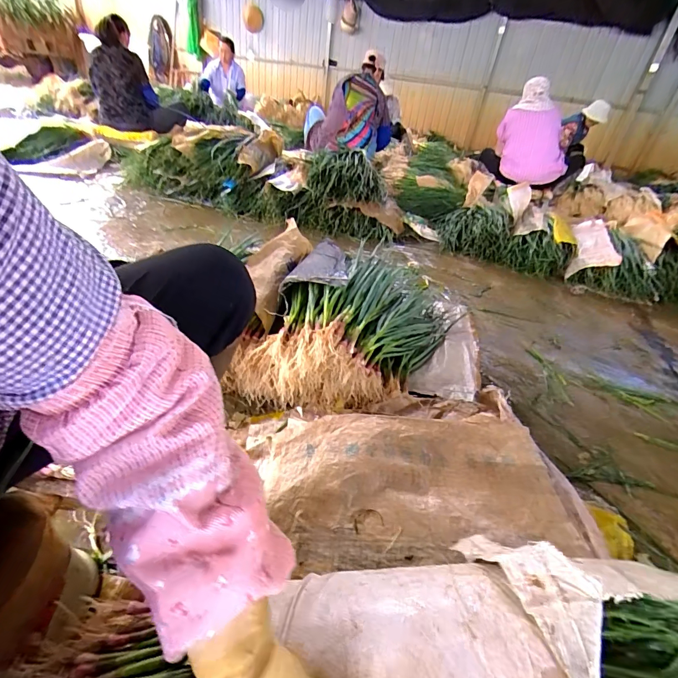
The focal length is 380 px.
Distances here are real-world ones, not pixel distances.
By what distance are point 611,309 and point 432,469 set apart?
137.3 centimetres

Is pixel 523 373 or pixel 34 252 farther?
pixel 523 373

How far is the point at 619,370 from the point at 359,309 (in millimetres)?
868

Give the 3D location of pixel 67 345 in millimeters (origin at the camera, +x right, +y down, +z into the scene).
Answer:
(-141, 3, 198)

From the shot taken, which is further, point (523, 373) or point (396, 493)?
point (523, 373)

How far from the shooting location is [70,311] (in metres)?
0.196

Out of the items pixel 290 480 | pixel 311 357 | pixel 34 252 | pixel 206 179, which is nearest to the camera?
pixel 34 252

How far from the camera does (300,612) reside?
36.8 centimetres

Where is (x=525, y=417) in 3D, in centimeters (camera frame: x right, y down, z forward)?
(47.5, 20.1, 96.4)

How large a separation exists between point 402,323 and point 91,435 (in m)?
0.848

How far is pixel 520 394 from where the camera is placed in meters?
1.025

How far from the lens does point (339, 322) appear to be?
0.883 meters

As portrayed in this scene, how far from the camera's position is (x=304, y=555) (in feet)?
1.903

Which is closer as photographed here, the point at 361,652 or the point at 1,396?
the point at 1,396

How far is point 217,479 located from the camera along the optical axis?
269 mm

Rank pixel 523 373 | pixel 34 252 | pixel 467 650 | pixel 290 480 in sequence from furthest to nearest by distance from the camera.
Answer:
pixel 523 373 > pixel 290 480 > pixel 467 650 > pixel 34 252

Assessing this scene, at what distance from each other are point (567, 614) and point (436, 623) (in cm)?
11.0

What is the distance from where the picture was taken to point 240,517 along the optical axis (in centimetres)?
25.6

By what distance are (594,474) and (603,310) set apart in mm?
1033

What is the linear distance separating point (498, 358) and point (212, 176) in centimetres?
156.2

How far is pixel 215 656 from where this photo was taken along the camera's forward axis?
23.7 centimetres

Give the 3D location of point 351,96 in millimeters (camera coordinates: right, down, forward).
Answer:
(79, -1541, 2412)

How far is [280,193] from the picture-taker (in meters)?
1.841
